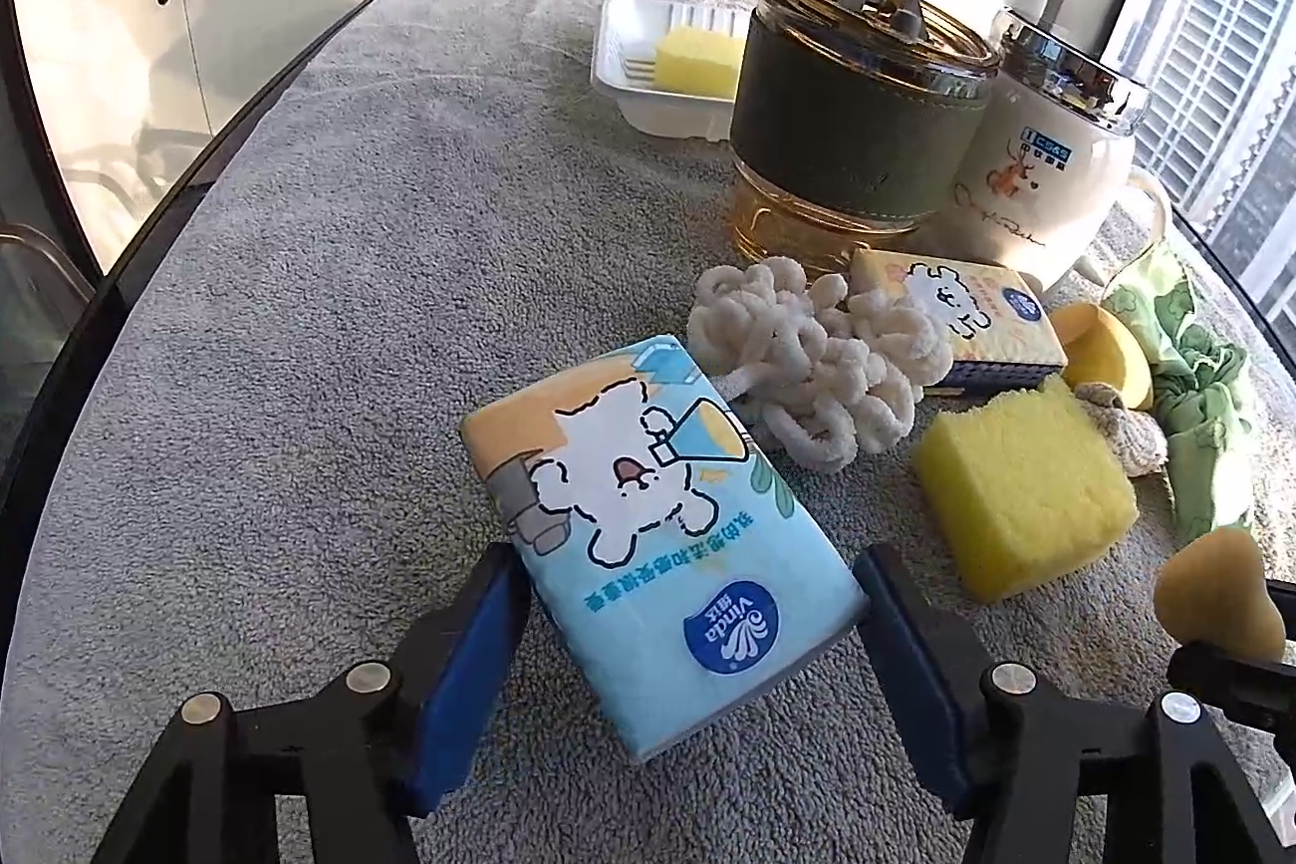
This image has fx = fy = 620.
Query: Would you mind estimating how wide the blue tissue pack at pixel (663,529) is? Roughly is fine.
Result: Approximately 2 in
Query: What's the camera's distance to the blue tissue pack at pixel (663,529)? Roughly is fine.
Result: Approximately 4 in
